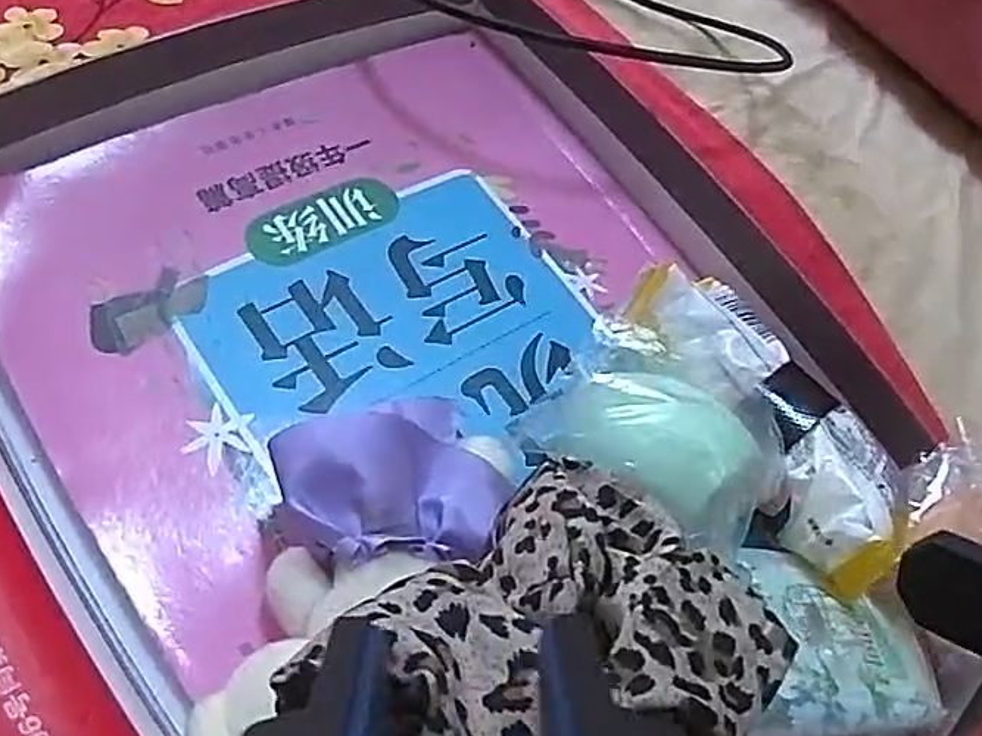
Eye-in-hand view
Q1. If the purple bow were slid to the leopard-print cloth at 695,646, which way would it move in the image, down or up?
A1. Down.

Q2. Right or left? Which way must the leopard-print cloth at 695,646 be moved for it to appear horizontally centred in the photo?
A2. Left.

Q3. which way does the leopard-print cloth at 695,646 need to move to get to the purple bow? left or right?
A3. Left.

